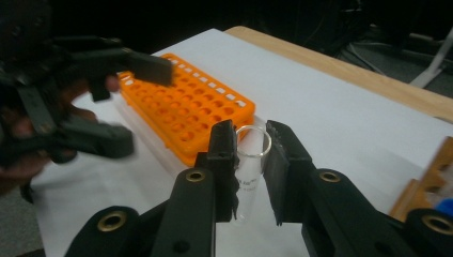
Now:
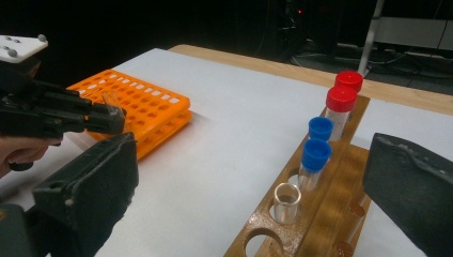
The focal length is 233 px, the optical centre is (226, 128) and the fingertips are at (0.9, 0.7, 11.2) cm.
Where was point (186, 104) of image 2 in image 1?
[252, 110]
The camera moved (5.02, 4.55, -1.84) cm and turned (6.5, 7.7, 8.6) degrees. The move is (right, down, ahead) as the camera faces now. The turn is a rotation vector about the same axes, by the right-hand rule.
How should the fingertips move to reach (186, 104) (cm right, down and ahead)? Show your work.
In image 1: (252, 110)
Lens distortion: small
Without the rotation = (252, 110) rotated by (-6.5, -7.7, -8.6) degrees = (220, 135)
Disparity in x = 220 − 186 = 34 px
Pixels from centre = 220 − 226 = -6 px
Depth = (focal length × move right − pixels from centre × move ahead) ÷ disparity = (233 × 5.02 − (-6) × (-1.84)) ÷ 34 = (1169.66 − 11.04) ÷ 34 = 1158.62 ÷ 34 = 34.1 cm
Right of the camera = (x − centre x) × depth ÷ focal length = (186 − 226) × 34.1 ÷ 233 = -5.9 cm
Down from the camera = (y − centre y) × depth ÷ focal length = (104 − 128) × 34.1 ÷ 233 = -3.5 cm
Offset = (right, down, depth) − fingertips = (-5.9, -3.5, 34.1) − (0.9, 0.7, 11.2) = (-6.8, -4.2, 22.9) cm
Between the fingers? no
